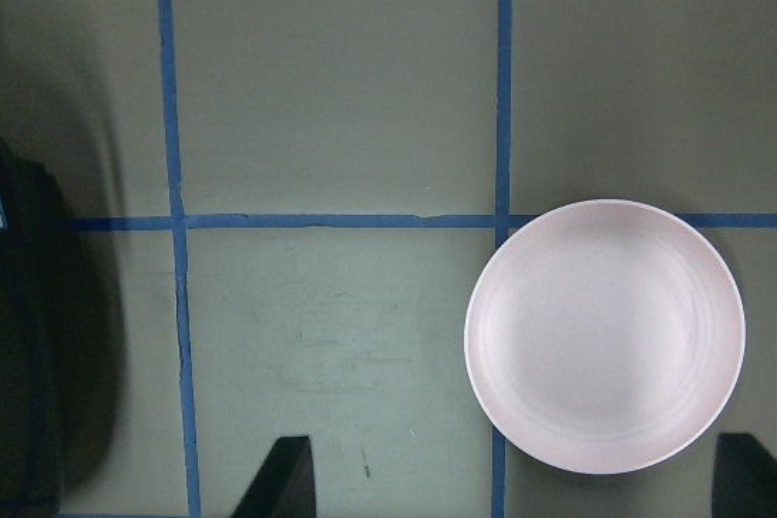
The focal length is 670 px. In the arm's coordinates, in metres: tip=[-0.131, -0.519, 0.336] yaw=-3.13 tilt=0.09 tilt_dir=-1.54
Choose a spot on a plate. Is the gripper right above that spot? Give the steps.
Plate: pixel (605, 329)
Where the gripper would land: (491, 294)
Gap right in the image ≈ 0.083 m
Gap up in the image ≈ -0.029 m
Image right, in the arm's axes = (cos(yaw), sin(yaw)) = (cos(-3.13), sin(-3.13)) = (-1.000, -0.012)
Image up, in the arm's axes = (-sin(yaw), cos(yaw)) = (0.012, -1.000)
Move = gap right · image right + gap up · image up = 0.083 · (-1.000, -0.012) + (-0.029) · (0.012, -1.000) = (-0.083, 0.028) m
New position = tip + move = (-0.131, -0.519) + (-0.083, 0.028) = (-0.214, -0.491) m
Distance to move = √((-0.083)² + 0.028²) = 0.088 m
Lined up (within 0.02 m)? 0.088 ≥ 0.02, so no
